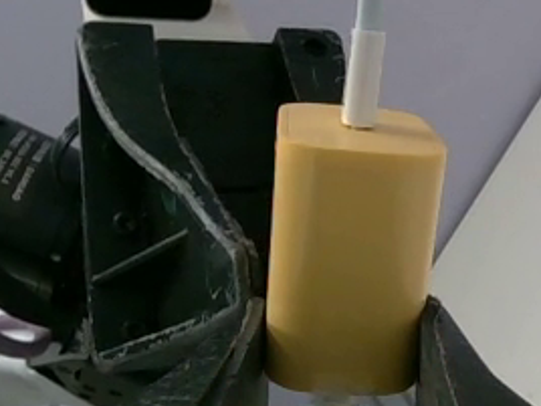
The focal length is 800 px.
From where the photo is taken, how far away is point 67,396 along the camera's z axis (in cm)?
41.6

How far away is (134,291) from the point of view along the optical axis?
219 millimetres

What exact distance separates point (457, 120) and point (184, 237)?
0.636 metres

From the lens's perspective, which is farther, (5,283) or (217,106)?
(5,283)

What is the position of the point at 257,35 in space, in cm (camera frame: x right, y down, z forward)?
(-1.0, -15.5, 74.8)

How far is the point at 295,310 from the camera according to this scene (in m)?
0.129

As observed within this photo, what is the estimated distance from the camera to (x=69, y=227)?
31.3 centimetres

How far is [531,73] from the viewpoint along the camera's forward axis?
0.798m

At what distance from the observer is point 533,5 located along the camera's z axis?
2.569 feet

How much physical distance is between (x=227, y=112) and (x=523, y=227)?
1.675 feet

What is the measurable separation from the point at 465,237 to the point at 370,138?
686 mm

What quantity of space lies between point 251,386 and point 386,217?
0.123 feet

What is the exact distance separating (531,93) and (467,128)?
79mm

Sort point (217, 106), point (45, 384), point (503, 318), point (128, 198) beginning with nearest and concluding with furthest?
point (128, 198) → point (217, 106) → point (45, 384) → point (503, 318)

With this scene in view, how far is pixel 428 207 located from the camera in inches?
4.94

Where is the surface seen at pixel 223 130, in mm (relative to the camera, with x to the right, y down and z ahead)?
(-14, -22, 250)

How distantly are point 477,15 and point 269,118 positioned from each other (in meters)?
0.582

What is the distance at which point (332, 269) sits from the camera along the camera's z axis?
12.7 cm

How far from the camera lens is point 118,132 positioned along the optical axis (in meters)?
0.213

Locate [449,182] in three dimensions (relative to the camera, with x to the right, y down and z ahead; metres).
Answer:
(0.186, -0.021, 0.809)

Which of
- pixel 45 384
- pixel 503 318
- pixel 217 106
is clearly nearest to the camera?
pixel 217 106

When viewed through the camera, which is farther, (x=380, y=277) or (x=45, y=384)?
(x=45, y=384)

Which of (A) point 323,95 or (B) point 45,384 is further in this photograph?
(B) point 45,384
